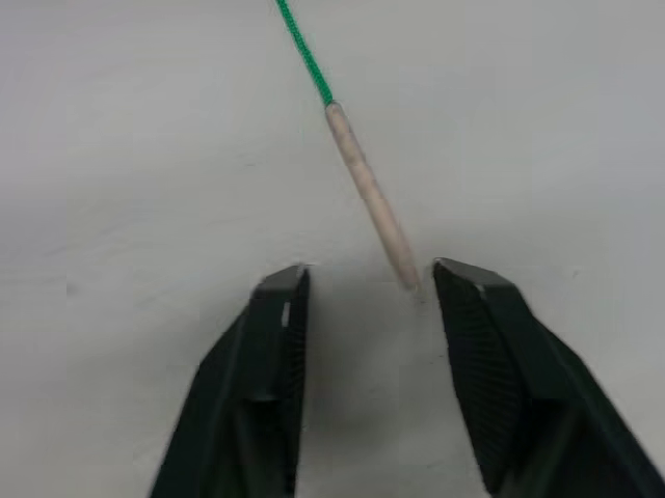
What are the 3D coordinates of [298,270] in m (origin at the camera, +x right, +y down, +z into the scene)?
(-0.007, 0.005, 0.086)

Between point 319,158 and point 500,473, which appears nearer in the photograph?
point 500,473

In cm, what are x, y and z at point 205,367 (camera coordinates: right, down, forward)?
(-2.1, 1.9, 6.5)

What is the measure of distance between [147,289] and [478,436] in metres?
0.079

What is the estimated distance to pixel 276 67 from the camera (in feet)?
0.378

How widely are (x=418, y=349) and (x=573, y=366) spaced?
0.040 metres

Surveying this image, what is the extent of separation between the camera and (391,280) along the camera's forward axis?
104 mm

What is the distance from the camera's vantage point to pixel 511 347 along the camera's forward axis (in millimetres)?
64

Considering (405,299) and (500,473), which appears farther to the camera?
(405,299)

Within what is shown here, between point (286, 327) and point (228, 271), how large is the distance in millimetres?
36

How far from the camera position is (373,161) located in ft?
0.357

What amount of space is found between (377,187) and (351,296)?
29 millimetres

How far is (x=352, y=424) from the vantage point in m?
0.090

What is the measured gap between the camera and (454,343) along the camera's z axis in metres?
0.085

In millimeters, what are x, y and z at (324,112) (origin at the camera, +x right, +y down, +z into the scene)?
(-2, -37, 113)

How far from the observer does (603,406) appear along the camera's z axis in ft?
0.198

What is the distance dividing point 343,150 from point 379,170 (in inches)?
0.44

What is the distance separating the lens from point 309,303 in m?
0.099

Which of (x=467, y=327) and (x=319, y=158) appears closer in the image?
(x=467, y=327)

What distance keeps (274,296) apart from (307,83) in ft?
0.224

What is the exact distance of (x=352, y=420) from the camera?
9.1 cm
